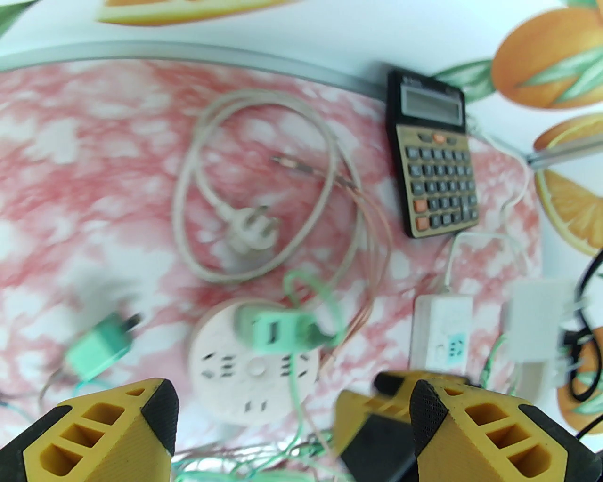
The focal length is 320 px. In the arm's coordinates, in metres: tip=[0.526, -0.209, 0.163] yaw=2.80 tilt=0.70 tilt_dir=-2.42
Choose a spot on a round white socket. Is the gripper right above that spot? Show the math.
Round white socket: at (222, 380)
Where the gripper would land: (206, 330)
Offset right in the picture ≈ 0.010 m
Offset up in the picture ≈ -0.037 m
Picture right, in the arm's axes = (cos(yaw), sin(yaw)) = (cos(2.80), sin(2.80)) = (-0.942, 0.335)
Picture up, in the arm's axes = (-sin(yaw), cos(yaw)) = (-0.335, -0.942)
Move = offset right × picture right + offset up × picture up = 0.010 × (-0.942, 0.335) + (-0.037) × (-0.335, -0.942) = (0.003, 0.038) m
New position = tip + move = (0.526, -0.209) + (0.003, 0.038) = (0.529, -0.171) m
Length of the move = √(0.003² + 0.038²) = 0.038 m
Lined up (within 0.02 m)? 0.038 ≥ 0.02, so no
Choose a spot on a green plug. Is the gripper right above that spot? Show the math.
Green plug: at (278, 330)
Where the gripper would land: (206, 330)
Offset right in the picture ≈ 0.036 m
Offset up in the picture ≈ 0.005 m
Picture right, in the arm's axes = (cos(yaw), sin(yaw)) = (cos(2.80), sin(2.80)) = (-0.942, 0.335)
Picture up, in the arm's axes = (-sin(yaw), cos(yaw)) = (-0.335, -0.942)
Move = offset right × picture right + offset up × picture up = 0.036 × (-0.942, 0.335) + 0.005 × (-0.335, -0.942) = (-0.036, 0.007) m
New position = tip + move = (0.526, -0.209) + (-0.036, 0.007) = (0.490, -0.202) m
Length of the move = √((-0.036)² + 0.007²) = 0.037 m
Lined up (within 0.02 m)? 0.037 ≥ 0.02, so no
